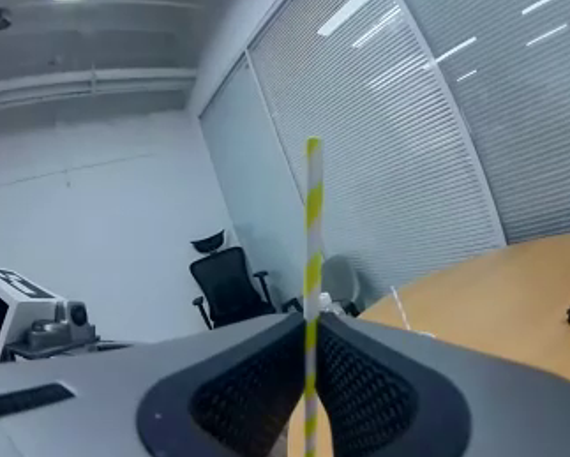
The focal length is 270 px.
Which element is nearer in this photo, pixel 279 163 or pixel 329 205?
pixel 329 205

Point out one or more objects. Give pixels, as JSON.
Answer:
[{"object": "yellow-and-white striped straw", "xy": [313, 232]}]

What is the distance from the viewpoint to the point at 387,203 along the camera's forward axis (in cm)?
127.3

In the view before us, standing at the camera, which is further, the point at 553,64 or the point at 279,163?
the point at 279,163

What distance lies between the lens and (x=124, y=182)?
2.299m

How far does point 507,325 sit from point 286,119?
156.3cm

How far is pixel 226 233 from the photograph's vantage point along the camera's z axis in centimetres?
270.3

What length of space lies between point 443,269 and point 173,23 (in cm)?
310.4

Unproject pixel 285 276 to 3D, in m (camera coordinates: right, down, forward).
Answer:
(-0.003, 0.398, 2.237)

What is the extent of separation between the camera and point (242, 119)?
6.542ft

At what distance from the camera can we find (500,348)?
0.410 meters

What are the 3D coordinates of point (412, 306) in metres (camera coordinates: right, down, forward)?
(0.378, 0.247, 0.753)

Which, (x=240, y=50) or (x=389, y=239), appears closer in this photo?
(x=389, y=239)

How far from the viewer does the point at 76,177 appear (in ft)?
6.865

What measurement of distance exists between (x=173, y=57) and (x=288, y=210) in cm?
220.3

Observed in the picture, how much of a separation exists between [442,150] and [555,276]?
2.218ft

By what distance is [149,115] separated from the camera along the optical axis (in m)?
2.447

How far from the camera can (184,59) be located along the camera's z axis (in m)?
2.444
